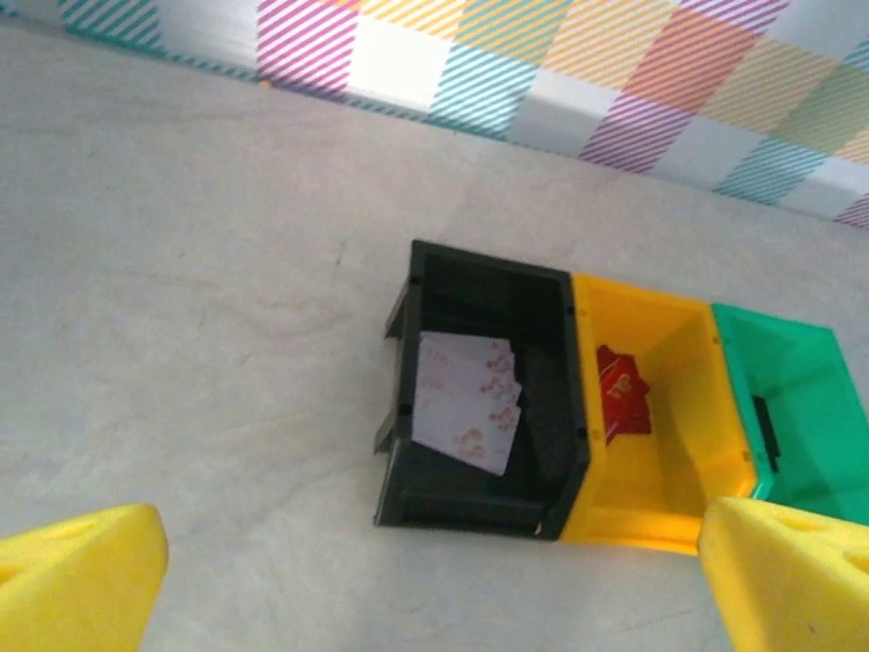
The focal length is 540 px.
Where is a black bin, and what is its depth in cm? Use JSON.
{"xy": [456, 291], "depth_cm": 39.7}
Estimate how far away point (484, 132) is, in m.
0.569
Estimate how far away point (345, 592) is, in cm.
32.1
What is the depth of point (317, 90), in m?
0.533
